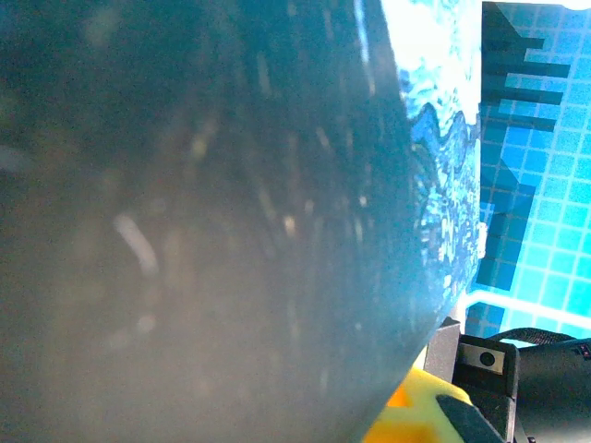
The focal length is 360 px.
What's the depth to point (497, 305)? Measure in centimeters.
59 centimeters

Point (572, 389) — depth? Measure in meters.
0.18 meters

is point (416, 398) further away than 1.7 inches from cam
yep

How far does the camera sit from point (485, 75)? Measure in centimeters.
59 centimeters

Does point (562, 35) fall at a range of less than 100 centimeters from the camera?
yep

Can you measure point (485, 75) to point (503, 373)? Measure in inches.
23 inches

